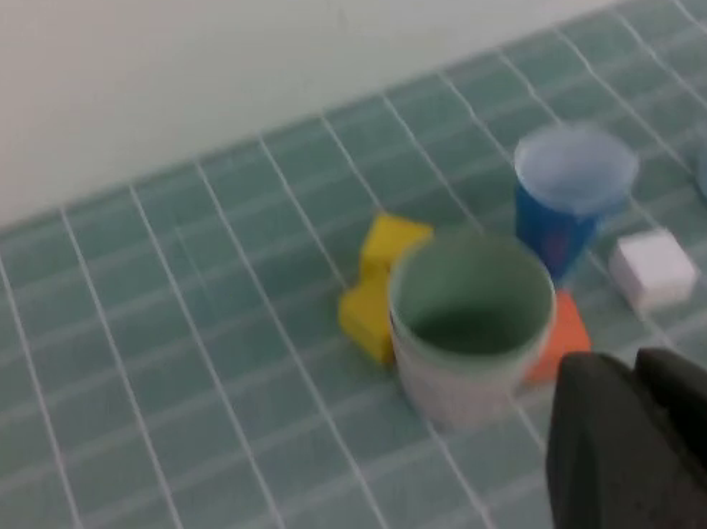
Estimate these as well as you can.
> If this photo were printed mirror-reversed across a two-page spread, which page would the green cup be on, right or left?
left
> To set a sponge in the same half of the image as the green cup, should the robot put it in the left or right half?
right
